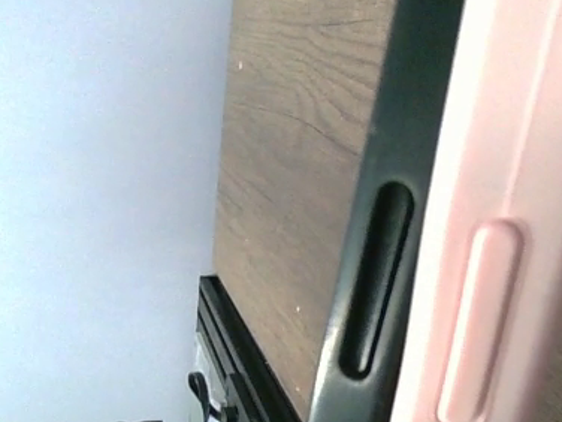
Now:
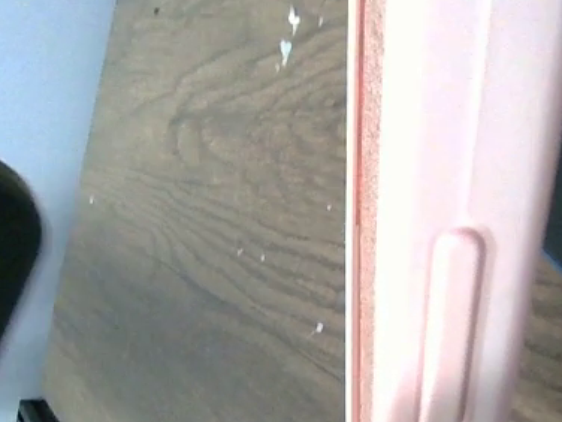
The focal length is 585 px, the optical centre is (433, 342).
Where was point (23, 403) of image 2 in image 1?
[202, 279]
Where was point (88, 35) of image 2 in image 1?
out of view
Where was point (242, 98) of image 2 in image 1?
out of view
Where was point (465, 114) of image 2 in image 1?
moved
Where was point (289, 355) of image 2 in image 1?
hidden
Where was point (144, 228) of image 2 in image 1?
[288, 87]
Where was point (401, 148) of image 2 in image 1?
moved
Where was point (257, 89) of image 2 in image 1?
out of view
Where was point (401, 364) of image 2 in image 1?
moved
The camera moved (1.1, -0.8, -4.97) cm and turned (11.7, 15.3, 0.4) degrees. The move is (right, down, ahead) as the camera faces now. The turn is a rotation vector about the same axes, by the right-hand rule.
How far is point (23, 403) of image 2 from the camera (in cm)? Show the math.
Same point in image 1: (202, 279)
Lens distortion: too large to triangulate
Depth by eye ≈ 64.2 cm
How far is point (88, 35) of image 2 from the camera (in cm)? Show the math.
Same point in image 1: out of view, so can't triangulate
Depth by eye ≈ 59.4 cm
